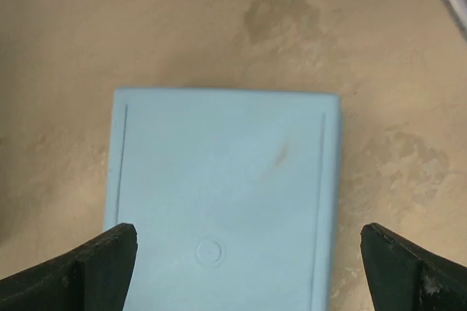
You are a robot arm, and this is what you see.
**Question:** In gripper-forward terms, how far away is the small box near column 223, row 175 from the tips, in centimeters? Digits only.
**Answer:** 12.1

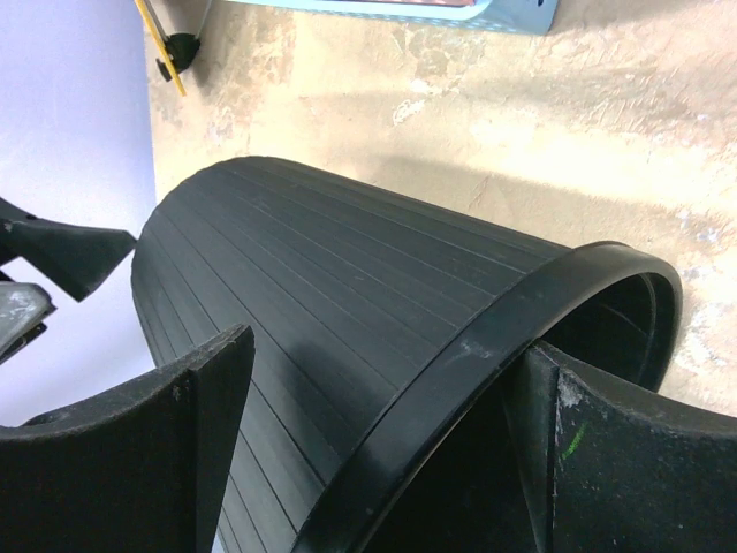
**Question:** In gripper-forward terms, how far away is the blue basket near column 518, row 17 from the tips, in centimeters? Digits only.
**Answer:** 17.4

